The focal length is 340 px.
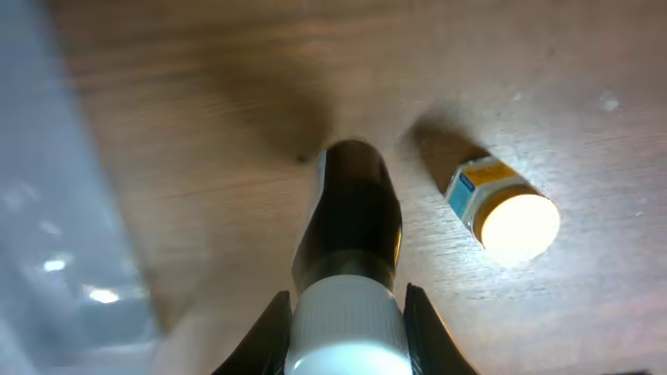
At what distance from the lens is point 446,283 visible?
9.72 inches

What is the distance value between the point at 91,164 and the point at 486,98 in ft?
0.769

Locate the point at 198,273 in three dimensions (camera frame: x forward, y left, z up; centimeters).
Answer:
(23.7, 9.3, -6.1)

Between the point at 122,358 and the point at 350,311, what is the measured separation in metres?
0.285

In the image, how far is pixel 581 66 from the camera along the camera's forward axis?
185 millimetres

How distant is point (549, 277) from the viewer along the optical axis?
24.8cm

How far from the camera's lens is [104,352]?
266 mm

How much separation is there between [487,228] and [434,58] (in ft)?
0.306

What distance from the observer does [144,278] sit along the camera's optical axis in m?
0.237

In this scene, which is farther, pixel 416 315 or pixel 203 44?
pixel 203 44

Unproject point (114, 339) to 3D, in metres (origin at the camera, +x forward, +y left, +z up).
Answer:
(0.261, 0.169, -0.119)

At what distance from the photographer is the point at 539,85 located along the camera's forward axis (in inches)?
7.44

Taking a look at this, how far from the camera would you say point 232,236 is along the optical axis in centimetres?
22.5

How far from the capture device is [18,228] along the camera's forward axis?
0.218 metres

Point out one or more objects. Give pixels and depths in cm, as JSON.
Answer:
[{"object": "white cap", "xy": [349, 325], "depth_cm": 7.0}]

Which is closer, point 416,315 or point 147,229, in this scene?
point 416,315

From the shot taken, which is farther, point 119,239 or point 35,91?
point 119,239

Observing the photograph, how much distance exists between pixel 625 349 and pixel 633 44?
0.253 metres
